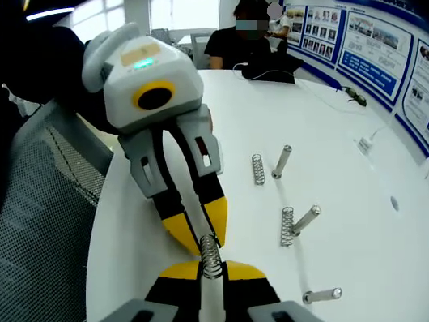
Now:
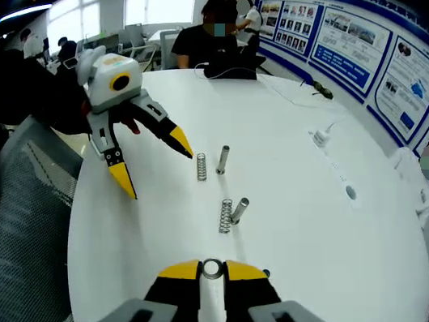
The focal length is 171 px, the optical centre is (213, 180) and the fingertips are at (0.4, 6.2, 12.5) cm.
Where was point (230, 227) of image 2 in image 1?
[292, 240]
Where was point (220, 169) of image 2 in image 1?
[277, 173]
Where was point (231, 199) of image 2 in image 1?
[292, 207]
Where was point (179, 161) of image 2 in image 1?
[233, 163]
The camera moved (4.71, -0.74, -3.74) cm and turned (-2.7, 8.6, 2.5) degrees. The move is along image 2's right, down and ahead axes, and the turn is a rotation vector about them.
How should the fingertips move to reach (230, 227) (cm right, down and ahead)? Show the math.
Match in image 1: (292, 240)
Lens distortion: too large to triangulate
Depth by eye ≈ 24.4 cm
Right of the camera ≈ 2.5 cm
Down from the camera ≈ 6.9 cm
Offset = (right, down, depth) − fingertips = (2.5, 6.9, 24.4) − (0.4, 6.2, 12.5) = (2.1, 0.7, 11.9) cm
Between the fingers? no
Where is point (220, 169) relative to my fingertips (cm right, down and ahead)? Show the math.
Match in image 1: (277, 173)
Lens distortion: too large to triangulate
Depth by eye ≈ 29.5 cm
Right of the camera = (x − centre x) × depth ÷ focal length = (220 − 213) × 29.5 ÷ 171 = 1.2 cm
Down from the camera = (y − centre y) × depth ÷ focal length = (169 − 180) × 29.5 ÷ 171 = -1.9 cm
Offset = (right, down, depth) − fingertips = (1.2, -1.9, 29.5) − (0.4, 6.2, 12.5) = (0.8, -8.1, 17.0) cm
Between the fingers? no
